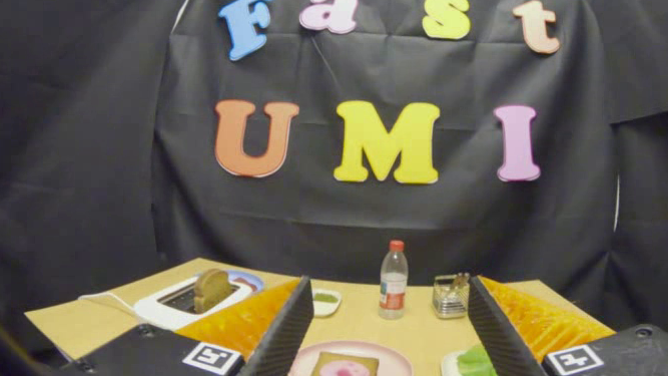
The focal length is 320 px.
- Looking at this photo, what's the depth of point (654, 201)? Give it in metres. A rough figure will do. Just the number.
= 0.62
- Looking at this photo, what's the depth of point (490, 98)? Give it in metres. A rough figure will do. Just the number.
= 1.00
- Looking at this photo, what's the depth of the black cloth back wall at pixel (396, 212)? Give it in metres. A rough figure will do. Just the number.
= 1.08
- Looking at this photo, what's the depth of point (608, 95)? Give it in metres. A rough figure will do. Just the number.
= 0.82
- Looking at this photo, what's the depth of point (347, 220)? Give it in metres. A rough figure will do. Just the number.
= 1.11
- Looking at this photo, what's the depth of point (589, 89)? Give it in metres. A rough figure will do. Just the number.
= 0.85
